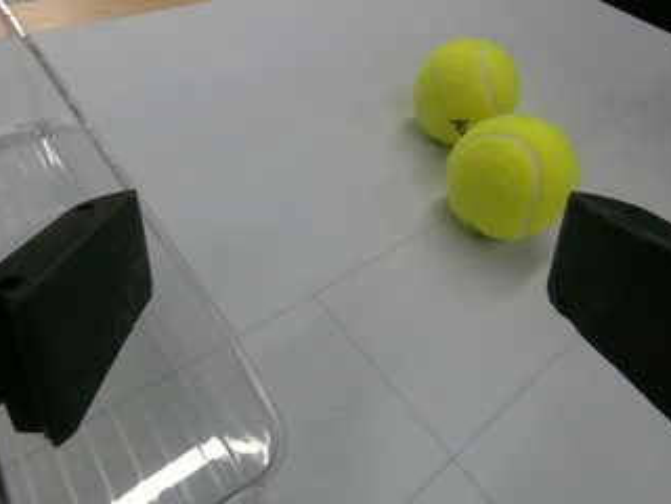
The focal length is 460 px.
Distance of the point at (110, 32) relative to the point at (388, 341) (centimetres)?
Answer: I get 31.9 centimetres.
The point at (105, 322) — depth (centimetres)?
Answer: Estimated at 7.8 centimetres.
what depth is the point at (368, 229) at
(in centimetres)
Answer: The point at (368, 229) sits about 25.1 centimetres away.
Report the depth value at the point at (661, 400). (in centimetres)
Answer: Around 7.2 centimetres.
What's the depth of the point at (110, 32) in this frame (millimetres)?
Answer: About 344 millimetres.
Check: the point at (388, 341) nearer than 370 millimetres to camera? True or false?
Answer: true
